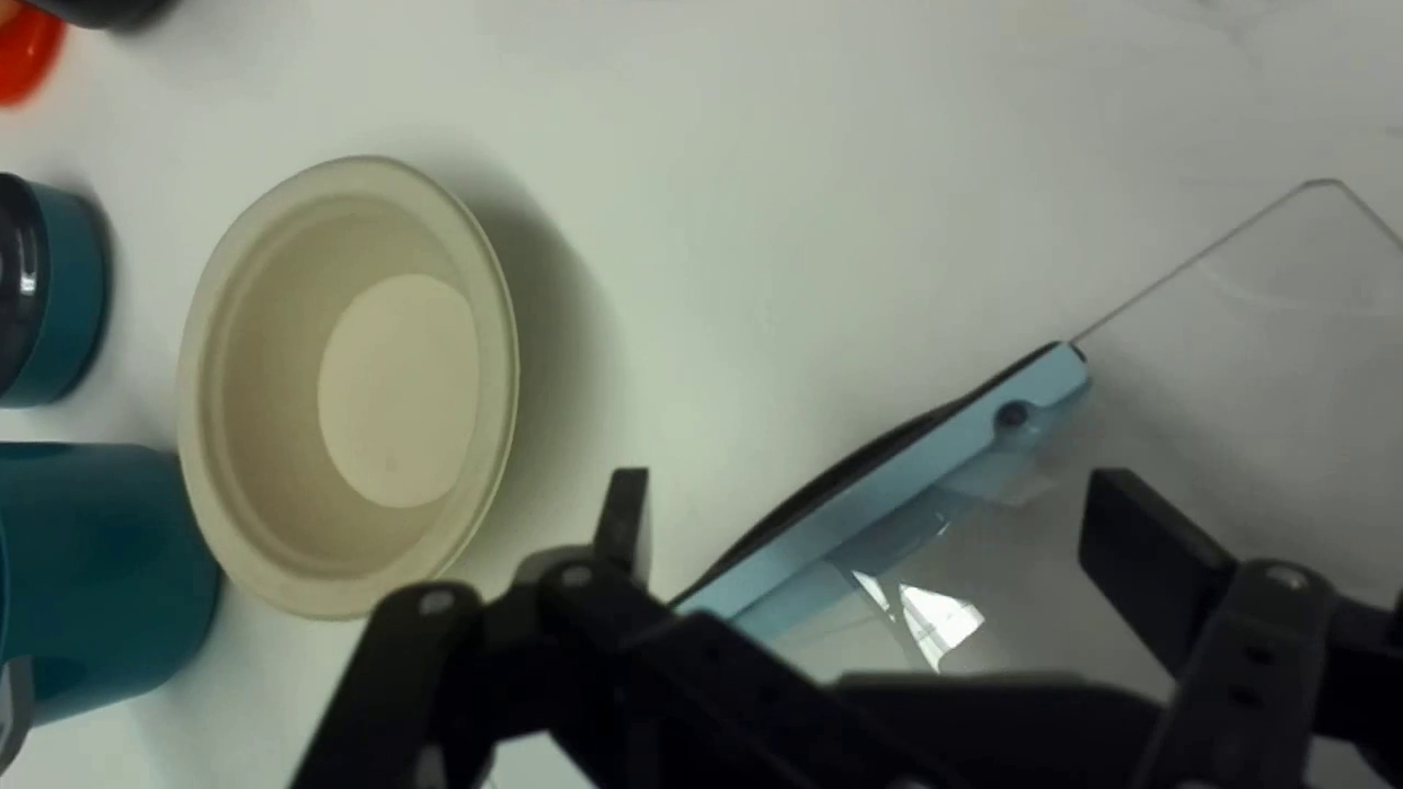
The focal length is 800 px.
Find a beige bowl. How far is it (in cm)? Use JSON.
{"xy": [350, 382], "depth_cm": 32.0}
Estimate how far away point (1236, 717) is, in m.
0.081
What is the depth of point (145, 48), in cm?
38.8
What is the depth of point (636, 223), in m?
0.270
